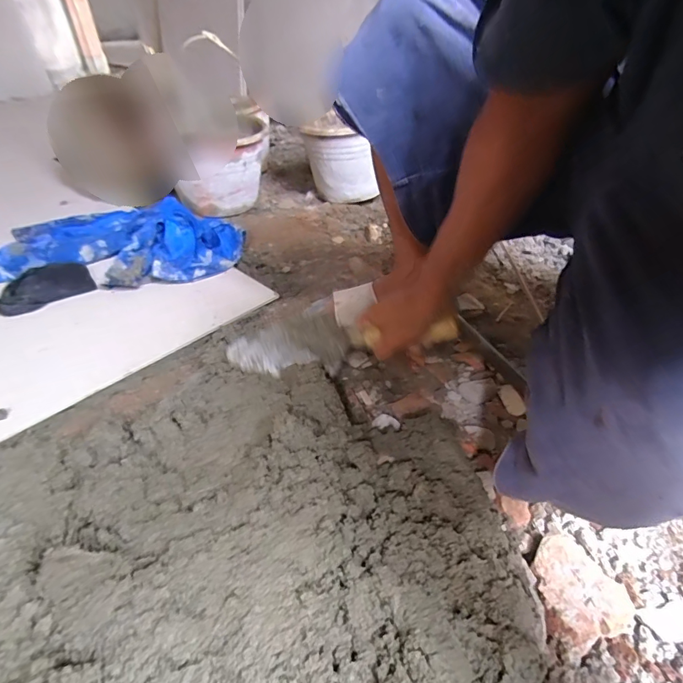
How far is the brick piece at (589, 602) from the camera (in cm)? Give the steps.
Edges: (550, 533), (600, 639)
True size ≈ 11.7 cm
Size in pixels = √((600 - 550)² + (639 - 533)²) = 117 px
Focal length ≈ 410 px
Distance = focal length × true size / size in pixels = 410 × 11.7 / 117 = 41.0 cm
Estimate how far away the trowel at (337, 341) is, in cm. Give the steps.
Edges: (231, 343), (457, 337)
True size ≈ 30.4 cm
Size in pixels = √((457 - 231)² + (343 - 337)²) = 226 px
Distance = focal length × true size / size in pixels = 410 × 30.4 / 226 = 55.2 cm
